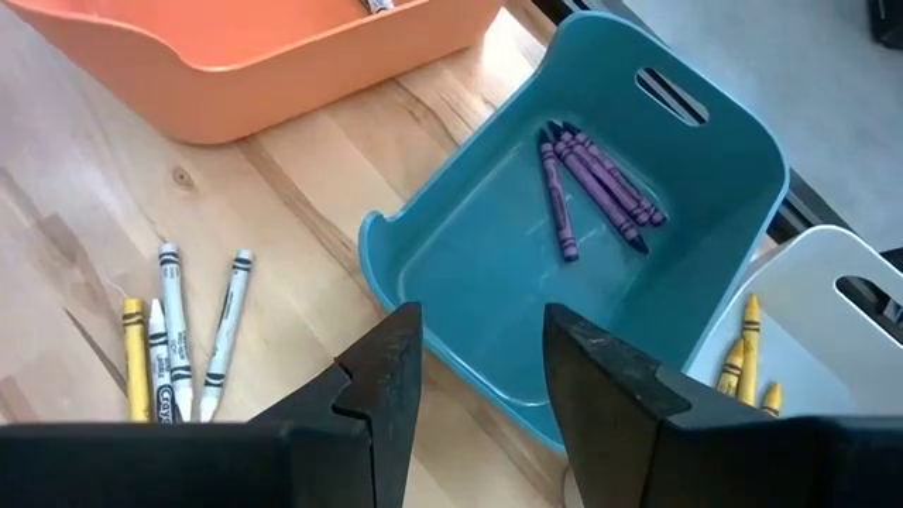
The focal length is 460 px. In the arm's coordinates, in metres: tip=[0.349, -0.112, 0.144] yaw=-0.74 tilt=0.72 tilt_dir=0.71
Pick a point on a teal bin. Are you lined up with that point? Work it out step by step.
Teal bin: at (466, 282)
Spot straight below the gripper: (455, 366)
Error right in the image ≈ 0.014 m
Error up in the image ≈ 0.055 m
Image right, in the arm's axes = (cos(yaw), sin(yaw)) = (cos(-0.74), sin(-0.74)) = (0.738, -0.674)
Image up, in the arm's axes = (-sin(yaw), cos(yaw)) = (0.674, 0.738)
Move = error right × image right + error up × image up = 0.014 × (0.738, -0.674) + 0.055 × (0.674, 0.738) = (0.047, 0.031) m
New position = tip + move = (0.349, -0.112) + (0.047, 0.031) = (0.396, -0.081) m
Distance to move = √(0.047² + 0.031²) = 0.056 m
Lined up (within 0.02 m)? 0.056 ≥ 0.02, so no
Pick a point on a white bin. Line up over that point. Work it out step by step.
White bin: at (833, 332)
Spot straight below the gripper: (455, 366)
Error right in the image ≈ 0.228 m
Error up in the image ≈ 0.026 m
Image right, in the arm's axes = (cos(yaw), sin(yaw)) = (cos(-0.74), sin(-0.74)) = (0.738, -0.674)
Image up, in the arm's axes = (-sin(yaw), cos(yaw)) = (0.674, 0.738)
Move = error right × image right + error up × image up = 0.228 × (0.738, -0.674) + 0.026 × (0.674, 0.738) = (0.186, -0.134) m
New position = tip + move = (0.349, -0.112) + (0.186, -0.134) = (0.535, -0.246) m
Distance to move = √(0.186² + (-0.134)²) = 0.229 m
Lined up to begin with (within 0.02 m)? 0.229 ≥ 0.02, so no
